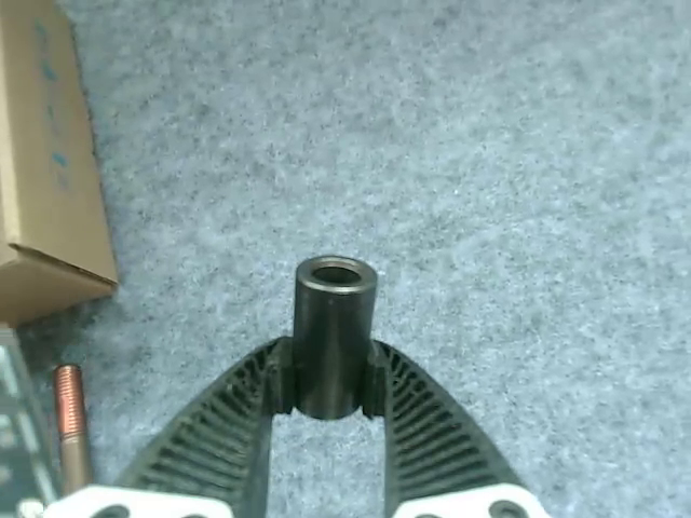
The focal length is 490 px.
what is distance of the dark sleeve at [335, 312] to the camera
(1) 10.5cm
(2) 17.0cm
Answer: (1)
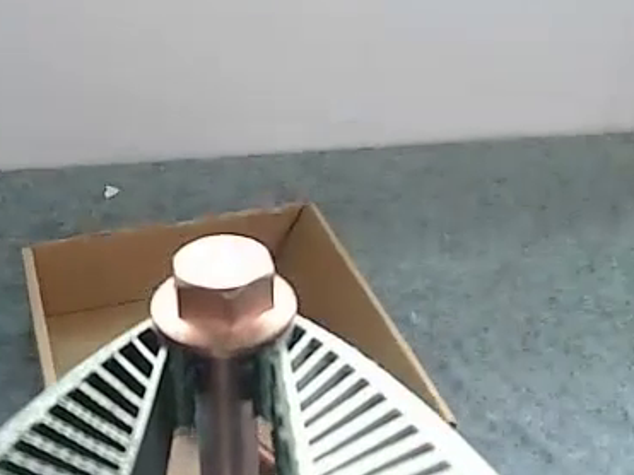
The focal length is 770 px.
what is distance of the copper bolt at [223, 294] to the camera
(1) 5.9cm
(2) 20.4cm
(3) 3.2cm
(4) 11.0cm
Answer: (4)
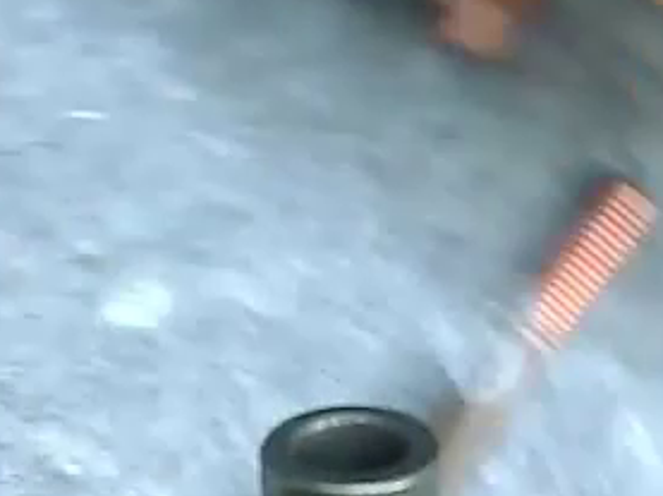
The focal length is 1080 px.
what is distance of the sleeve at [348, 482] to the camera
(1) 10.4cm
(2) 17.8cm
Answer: (1)
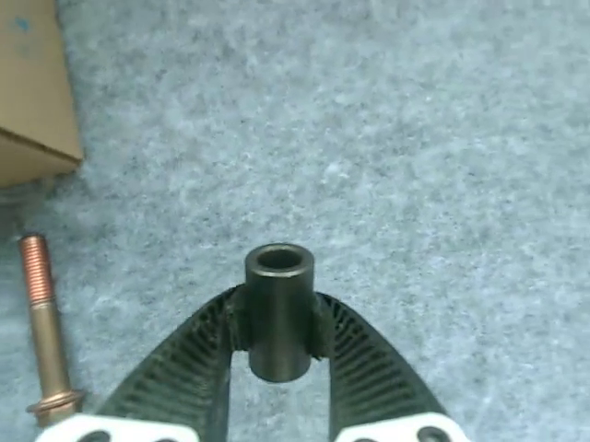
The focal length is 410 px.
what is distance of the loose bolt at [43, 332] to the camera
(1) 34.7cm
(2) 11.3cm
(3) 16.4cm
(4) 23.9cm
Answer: (3)
